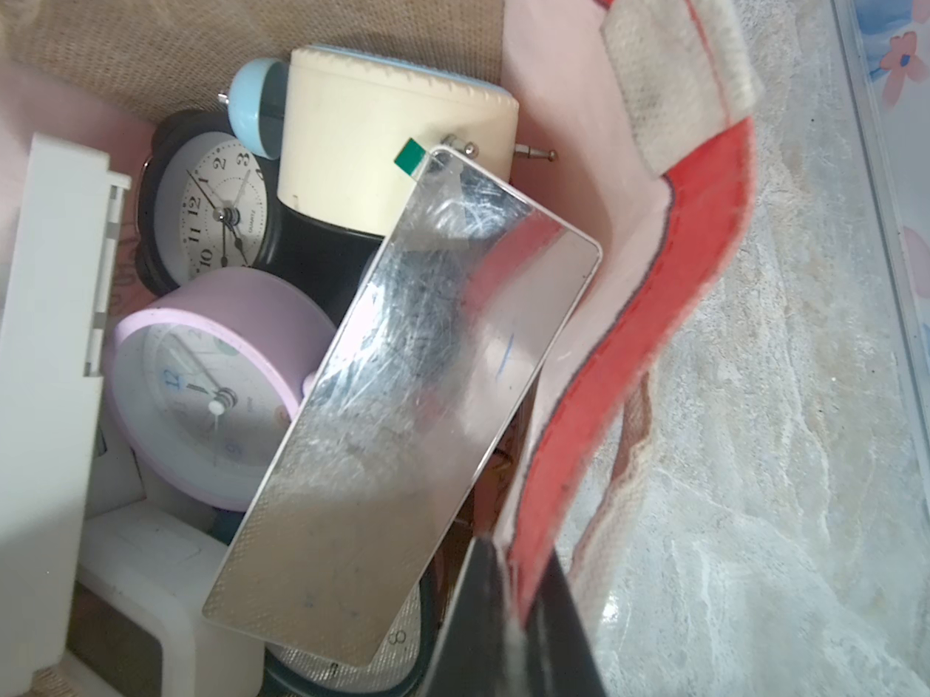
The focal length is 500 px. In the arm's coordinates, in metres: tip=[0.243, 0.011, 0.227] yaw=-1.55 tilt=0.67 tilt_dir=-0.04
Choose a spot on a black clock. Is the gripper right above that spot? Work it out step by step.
Black clock: pixel (207, 208)
Going straight down, the gripper lands at: (534, 565)
Offset right in the image: about -0.148 m
Offset up in the image: about 0.108 m
Image right, in the arm's axes = (cos(yaw), sin(yaw)) = (cos(-1.55), sin(-1.55)) = (0.021, -1.000)
Image up, in the arm's axes = (-sin(yaw), cos(yaw)) = (1.000, 0.021)
Move = offset right * image right + offset up * image up = -0.148 * (0.021, -1.000) + 0.108 * (1.000, 0.021) = (0.105, 0.150) m
Goal = tip + move = (0.243, 0.011) + (0.105, 0.150) = (0.348, 0.161) m
Length of the move = sqrt(0.105^2 + 0.150^2) = 0.183 m
Lined up (within 0.02 m)? 0.183 >= 0.02, so no
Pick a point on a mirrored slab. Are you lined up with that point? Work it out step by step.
Mirrored slab: pixel (406, 408)
Going straight down, the gripper lands at: (534, 565)
Offset right in the image: about -0.039 m
Offset up in the image: about 0.026 m
Image right, in the arm's axes = (cos(yaw), sin(yaw)) = (cos(-1.55), sin(-1.55)) = (0.021, -1.000)
Image up, in the arm's axes = (-sin(yaw), cos(yaw)) = (1.000, 0.021)
Move = offset right * image right + offset up * image up = -0.039 * (0.021, -1.000) + 0.026 * (1.000, 0.021) = (0.025, 0.040) m
Goal = tip + move = (0.243, 0.011) + (0.025, 0.040) = (0.268, 0.051) m
Length of the move = sqrt(0.025^2 + 0.040^2) = 0.047 m
Lined up (within 0.02 m)? 0.047 >= 0.02, so no
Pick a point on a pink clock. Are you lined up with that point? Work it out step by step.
Pink clock: pixel (207, 392)
Going straight down, the gripper lands at: (534, 565)
Offset right in the image: about -0.123 m
Offset up in the image: about 0.030 m
Image right, in the arm's axes = (cos(yaw), sin(yaw)) = (cos(-1.55), sin(-1.55)) = (0.021, -1.000)
Image up, in the arm's axes = (-sin(yaw), cos(yaw)) = (1.000, 0.021)
Move = offset right * image right + offset up * image up = -0.123 * (0.021, -1.000) + 0.030 * (1.000, 0.021) = (0.027, 0.124) m
Goal = tip + move = (0.243, 0.011) + (0.027, 0.124) = (0.270, 0.135) m
Length of the move = sqrt(0.027^2 + 0.124^2) = 0.127 m
Lined up (within 0.02 m)? 0.127 >= 0.02, so no
